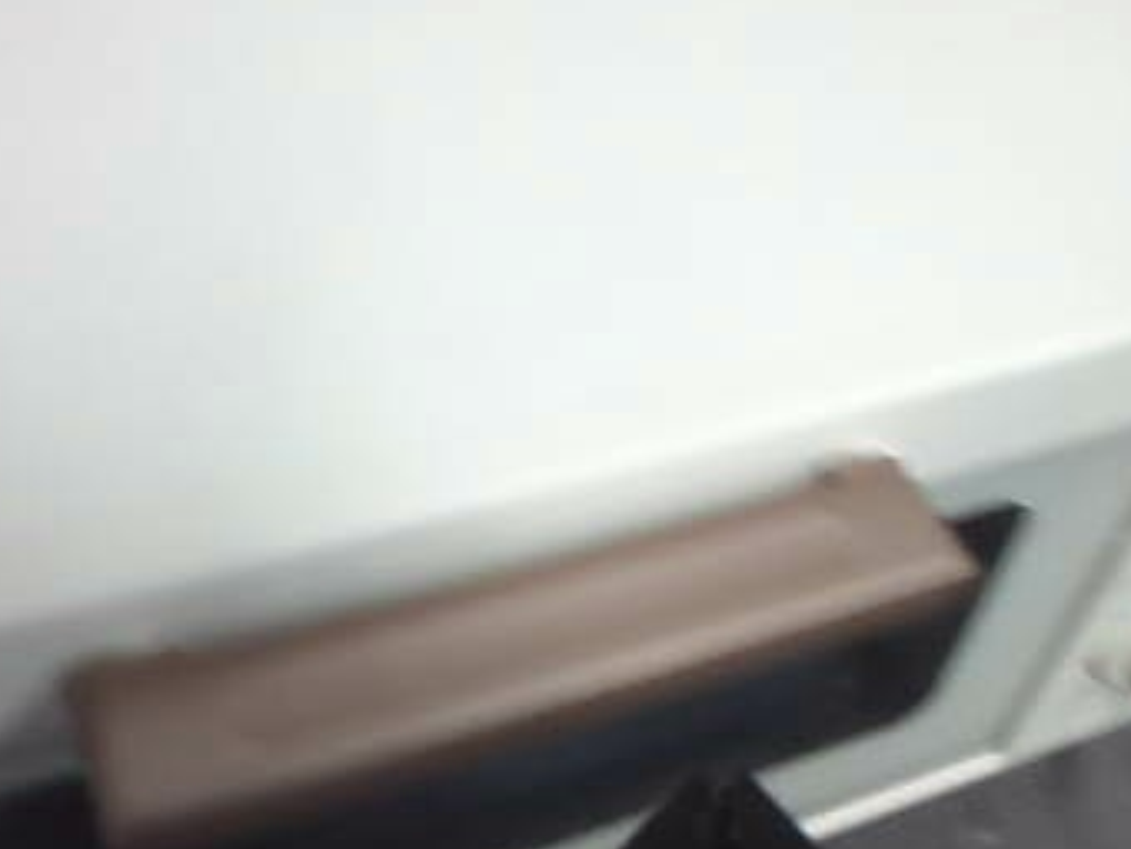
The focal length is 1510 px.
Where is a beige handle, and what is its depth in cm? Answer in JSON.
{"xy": [214, 744], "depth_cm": 20.3}
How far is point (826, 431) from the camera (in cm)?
24.7
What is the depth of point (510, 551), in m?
0.229
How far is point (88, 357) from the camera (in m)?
0.228
